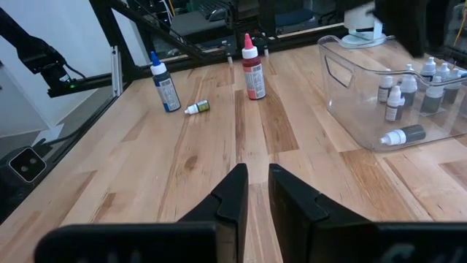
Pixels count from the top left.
What's the spatial distance between the small bottle located at (252,61) and the blue-capped bottle located at (163,79)?
A. 17.6 centimetres
B. 12.3 centimetres
C. 8.6 centimetres

A

width of the small bottle located at (252,61)?
A. 5.2 centimetres
B. 3.4 centimetres

B

Whats the length of the small bottle located at (252,61)
A. 12.1 centimetres
B. 40.3 centimetres
C. 22.1 centimetres

A

